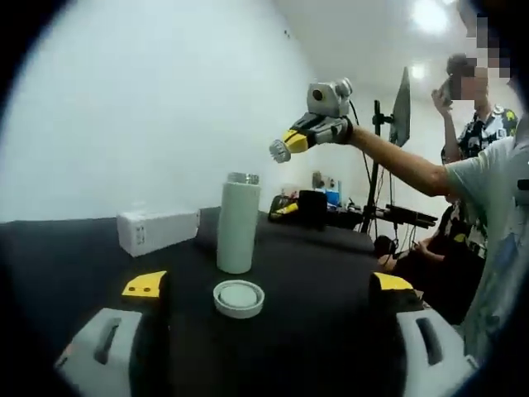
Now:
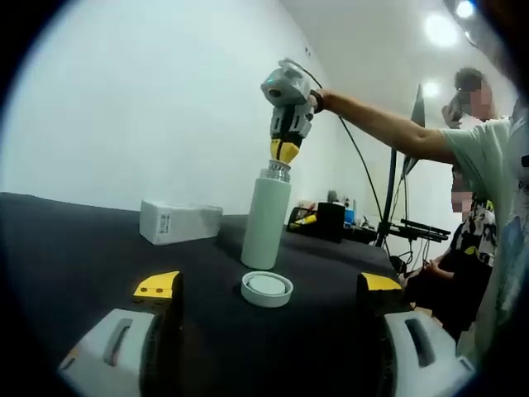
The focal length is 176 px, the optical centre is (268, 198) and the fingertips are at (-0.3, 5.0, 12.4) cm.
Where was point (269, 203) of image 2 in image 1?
[237, 209]
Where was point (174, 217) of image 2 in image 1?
[149, 227]
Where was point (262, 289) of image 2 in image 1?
[233, 301]
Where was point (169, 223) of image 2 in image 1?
[144, 234]
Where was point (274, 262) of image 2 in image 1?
[249, 265]
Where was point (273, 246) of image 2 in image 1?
[246, 251]
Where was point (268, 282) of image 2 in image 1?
[240, 293]
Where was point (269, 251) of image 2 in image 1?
[243, 256]
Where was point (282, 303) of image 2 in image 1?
[254, 313]
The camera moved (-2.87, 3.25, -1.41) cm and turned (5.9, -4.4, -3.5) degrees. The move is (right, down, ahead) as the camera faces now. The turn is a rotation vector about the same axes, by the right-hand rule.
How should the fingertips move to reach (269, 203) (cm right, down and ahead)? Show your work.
Match in image 1: (237, 209)
Lens distortion: small
With the camera's turn undone = (237, 209) rotated by (-5.9, 4.4, 3.5) degrees = (249, 226)
Shift in y = 226 - 203 = 23 px
Pixels from centre = 226 - 198 = 28 px
Depth = (focal length * move down - pixels from centre * move ahead) / shift = (176 * 3.25 - 28 * (-1.41)) / 23 = (572 - (-39.48)) / 23 = 611.48 / 23 = 26.6 cm
Right of the camera = (x - centre x) * depth / focal length = (269 - 268) * 26.6 / 176 = 0.2 cm
Down from the camera = (y - centre y) * depth / focal length = (203 - 198) * 26.6 / 176 = 0.8 cm
Offset = (right, down, depth) - fingertips = (0.2, 0.8, 26.6) - (-0.3, 5.0, 12.4) = (0.5, -4.2, 14.2) cm
Between the fingers? no
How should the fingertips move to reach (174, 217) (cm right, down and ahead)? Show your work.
Match in image 1: (149, 227)
Lens distortion: too large to triangulate
Depth by eye: about 28.7 cm
Right of the camera: about -17.0 cm
Down from the camera: about 3.4 cm
Offset = (right, down, depth) - fingertips = (-17.0, 3.4, 28.7) - (-0.3, 5.0, 12.4) = (-16.7, -1.6, 16.3) cm
Between the fingers? no
